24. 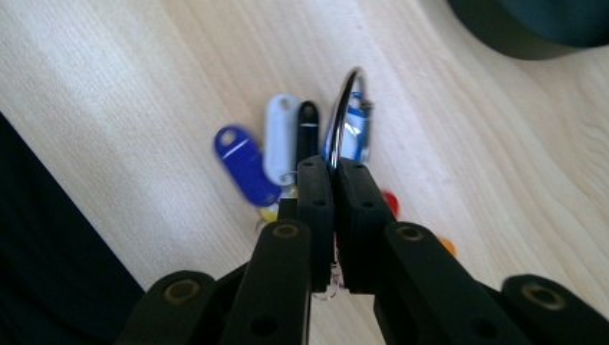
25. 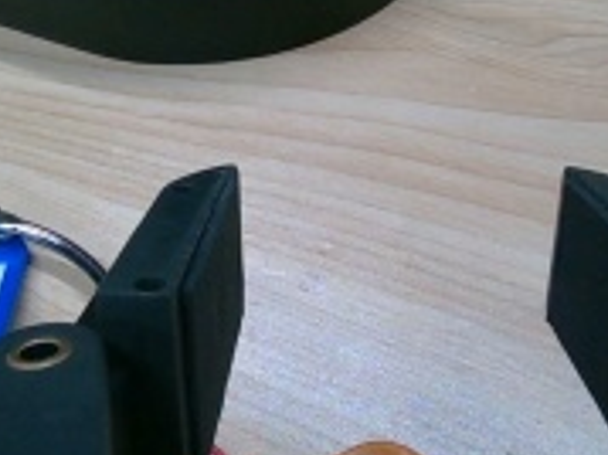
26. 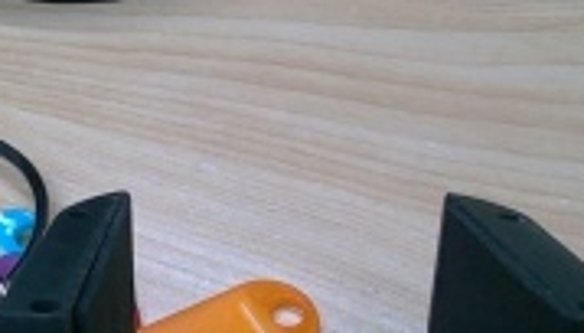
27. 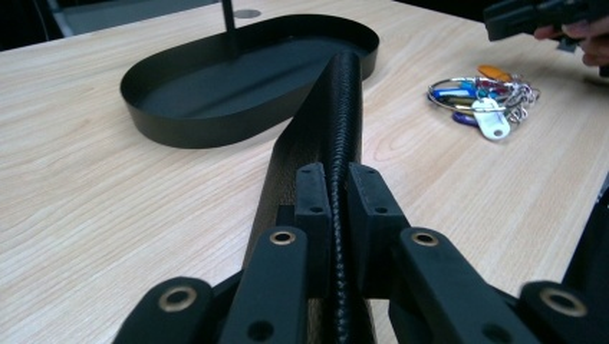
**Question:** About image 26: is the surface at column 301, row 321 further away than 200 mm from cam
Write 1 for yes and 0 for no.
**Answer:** 0

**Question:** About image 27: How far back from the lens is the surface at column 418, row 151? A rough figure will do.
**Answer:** Looks like 265 mm.

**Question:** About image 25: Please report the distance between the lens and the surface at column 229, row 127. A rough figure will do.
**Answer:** About 199 mm.

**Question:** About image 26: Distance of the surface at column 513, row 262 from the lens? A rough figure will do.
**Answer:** 85 mm from the camera.

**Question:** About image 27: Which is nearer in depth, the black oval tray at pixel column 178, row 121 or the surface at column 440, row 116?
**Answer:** Pretty sure it's the black oval tray at pixel column 178, row 121.

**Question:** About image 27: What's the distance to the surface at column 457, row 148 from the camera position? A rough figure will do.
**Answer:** About 269 mm.

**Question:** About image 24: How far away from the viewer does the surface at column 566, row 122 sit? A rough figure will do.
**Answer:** I'd say 203 mm.

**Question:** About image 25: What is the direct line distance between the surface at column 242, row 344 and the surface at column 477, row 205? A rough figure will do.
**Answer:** It's about 65 mm.

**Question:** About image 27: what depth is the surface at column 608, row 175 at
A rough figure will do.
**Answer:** The camera is 247 mm from the surface at column 608, row 175.

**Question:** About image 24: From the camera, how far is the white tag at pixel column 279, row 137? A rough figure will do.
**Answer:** I'd estimate 158 mm.

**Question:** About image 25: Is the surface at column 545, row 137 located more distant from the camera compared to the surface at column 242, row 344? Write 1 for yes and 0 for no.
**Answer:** 1

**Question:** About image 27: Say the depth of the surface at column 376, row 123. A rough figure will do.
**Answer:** I'd say 294 mm.

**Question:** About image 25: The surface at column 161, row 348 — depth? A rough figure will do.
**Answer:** About 73 mm from the camera.

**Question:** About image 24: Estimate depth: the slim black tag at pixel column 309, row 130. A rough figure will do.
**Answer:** It's about 157 mm away.

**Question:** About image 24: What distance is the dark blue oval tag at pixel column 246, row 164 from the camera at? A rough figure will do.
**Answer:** About 160 mm.

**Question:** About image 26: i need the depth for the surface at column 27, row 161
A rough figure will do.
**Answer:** I'd say 172 mm.

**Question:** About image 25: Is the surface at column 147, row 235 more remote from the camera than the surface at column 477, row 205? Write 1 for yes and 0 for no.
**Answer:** 0

